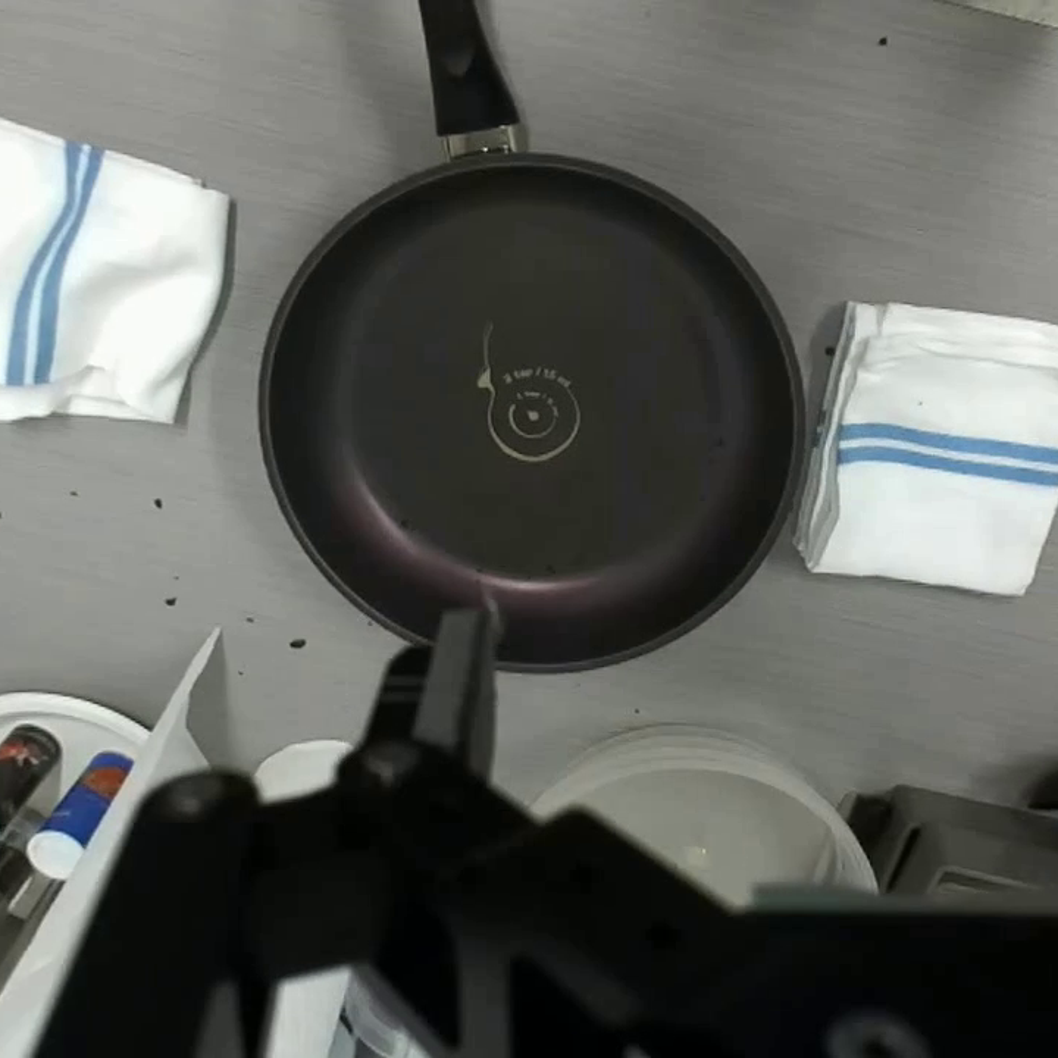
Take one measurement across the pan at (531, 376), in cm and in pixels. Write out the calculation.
Physical span: about 30.0 cm
Edges: (334, 228), (728, 597)
Span in pixels = sqrt((728 - 334)^2 + (597 - 228)^2) = 540 px
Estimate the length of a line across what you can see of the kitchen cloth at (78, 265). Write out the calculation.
Physical span: about 15.7 cm
Edges: (60, 412), (93, 146)
Span in pixels = sqrt((93 - 60)^2 + (412 - 146)^2) = 268 px
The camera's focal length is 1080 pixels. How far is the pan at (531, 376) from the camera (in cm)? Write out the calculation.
Distance from the camera = focal length * physical span / span in pixels = 1080 * 30.0 / 540 = 60.0 cm
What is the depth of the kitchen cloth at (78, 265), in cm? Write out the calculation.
Distance from the camera = focal length * physical span / span in pixels = 1080 * 15.7 / 268 = 63.3 cm
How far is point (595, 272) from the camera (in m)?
0.608
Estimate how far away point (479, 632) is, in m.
0.149
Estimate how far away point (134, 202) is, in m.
0.592
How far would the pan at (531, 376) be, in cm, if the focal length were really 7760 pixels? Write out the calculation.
Distance from the camera = focal length * physical span / span in pixels = 7760 * 30.0 / 540 = 431.1 cm
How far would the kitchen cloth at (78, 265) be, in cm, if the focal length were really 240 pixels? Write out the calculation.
Distance from the camera = focal length * physical span / span in pixels = 240 * 15.7 / 268 = 14.1 cm
